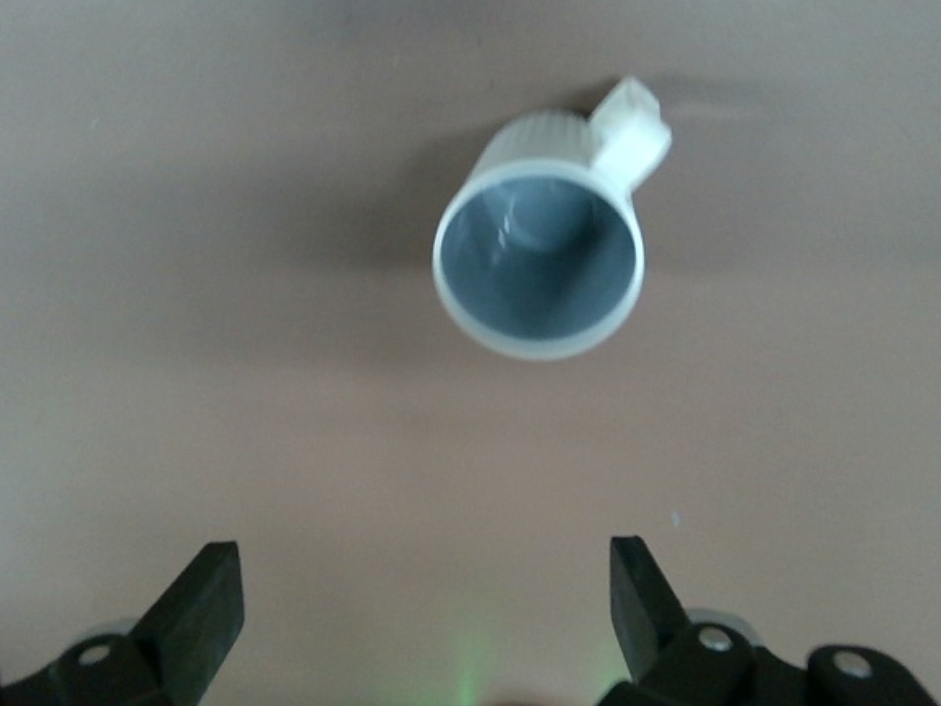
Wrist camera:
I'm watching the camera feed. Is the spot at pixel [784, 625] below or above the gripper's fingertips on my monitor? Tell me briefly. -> In the photo, the spot at pixel [784, 625] is below the gripper's fingertips.
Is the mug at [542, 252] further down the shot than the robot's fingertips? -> No.
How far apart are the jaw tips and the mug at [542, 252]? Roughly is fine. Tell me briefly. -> 21 centimetres, roughly.
